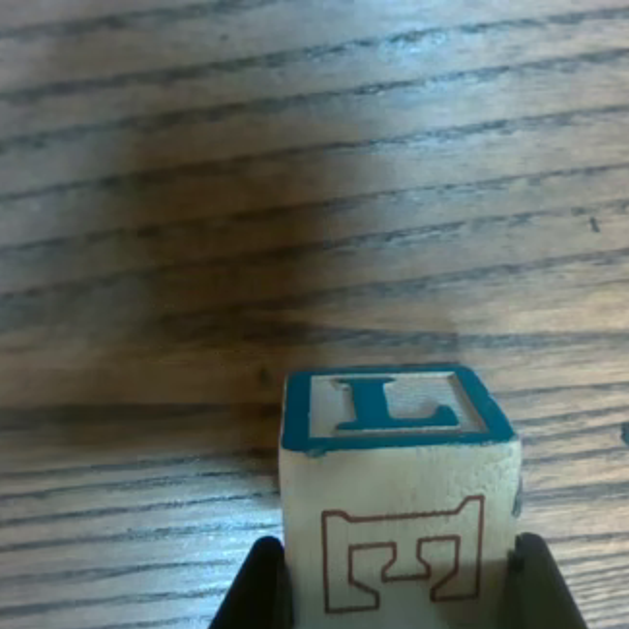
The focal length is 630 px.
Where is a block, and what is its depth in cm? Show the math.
Position in the image: (399, 455)
Edge pixels: (282, 514), (516, 498)
Span in the image = sqrt((516 - 282)^2 + (514 - 498)^2) = 235 px
Actual span ≈ 2.8 cm
Depth = focal length * actual span / span in the image = 630 * 2.8 / 235 = 7.5 cm
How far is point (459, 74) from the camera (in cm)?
9.3
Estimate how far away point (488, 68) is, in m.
0.09
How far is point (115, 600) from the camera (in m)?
0.11
